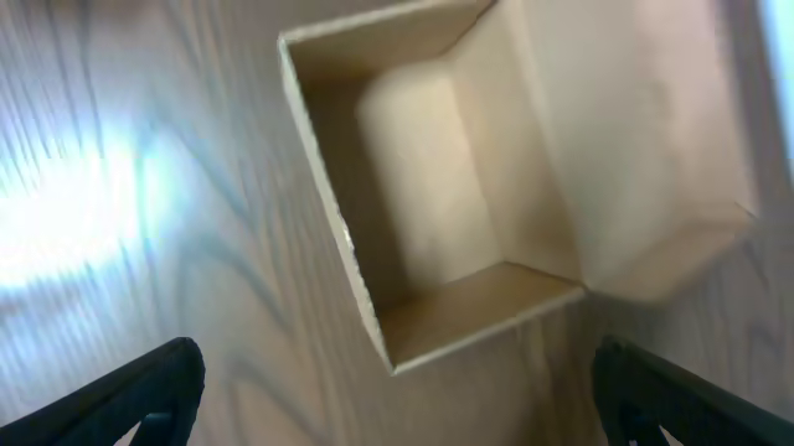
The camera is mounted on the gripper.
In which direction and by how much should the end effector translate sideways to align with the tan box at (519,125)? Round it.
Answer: Right: 3 inches
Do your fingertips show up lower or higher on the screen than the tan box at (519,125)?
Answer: Lower
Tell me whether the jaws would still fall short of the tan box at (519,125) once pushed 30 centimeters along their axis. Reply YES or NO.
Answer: NO
